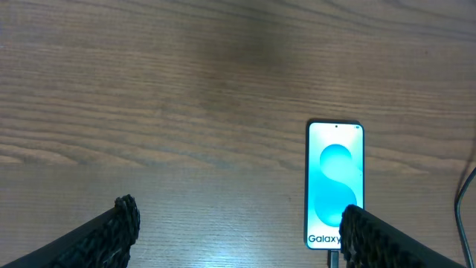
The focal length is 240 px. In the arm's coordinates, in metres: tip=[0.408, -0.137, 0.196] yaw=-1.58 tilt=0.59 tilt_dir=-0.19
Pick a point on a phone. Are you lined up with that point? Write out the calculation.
Phone: pixel (335, 136)
Where the gripper would land: (218, 181)
Gap right in the image ≈ 0.145 m
Gap up in the image ≈ 0.056 m
Image right, in the arm's axes = (cos(yaw), sin(yaw)) = (cos(-1.58), sin(-1.58)) = (-0.009, -1.000)
Image up, in the arm's axes = (-sin(yaw), cos(yaw)) = (1.000, -0.009)
Move = gap right × image right + gap up × image up = 0.145 × (-0.009, -1.000) + 0.056 × (1.000, -0.009) = (0.055, -0.146) m
New position = tip + move = (0.408, -0.137) + (0.055, -0.146) = (0.463, -0.283) m
Distance to move = √(0.055² + (-0.146)²) = 0.156 m
Lined up (within 0.02 m)? 0.156 ≥ 0.02, so no
